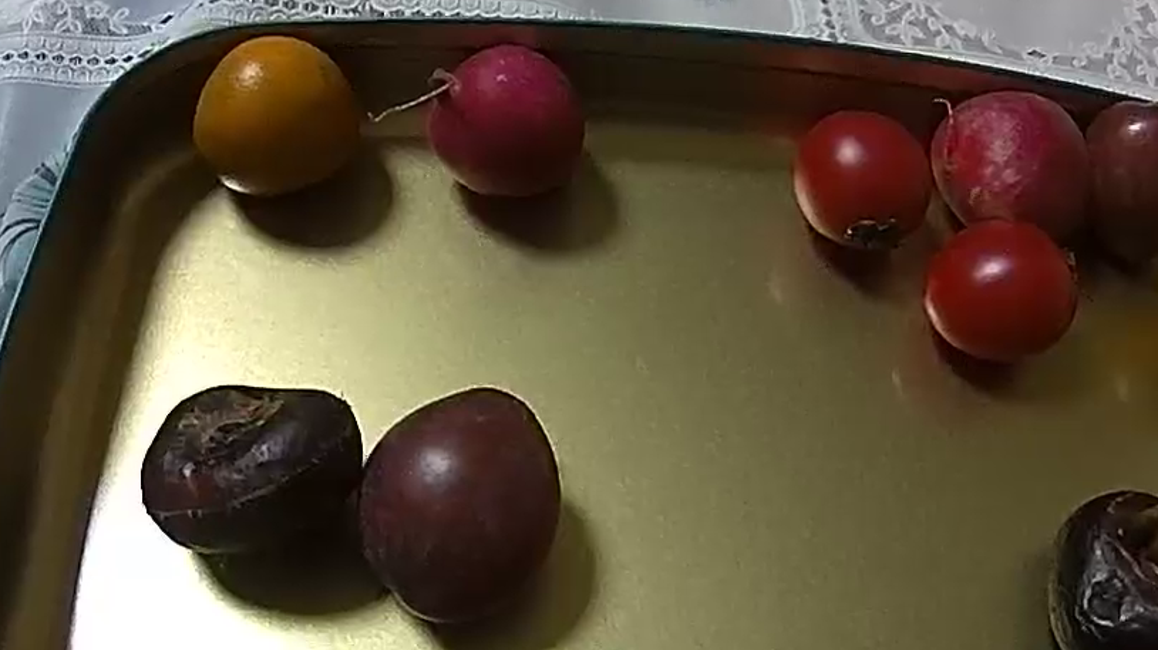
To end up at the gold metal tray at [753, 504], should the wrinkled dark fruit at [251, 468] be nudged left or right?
Right
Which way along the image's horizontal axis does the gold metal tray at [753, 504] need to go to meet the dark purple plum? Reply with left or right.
Left
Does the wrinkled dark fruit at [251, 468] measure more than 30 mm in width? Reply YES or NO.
YES
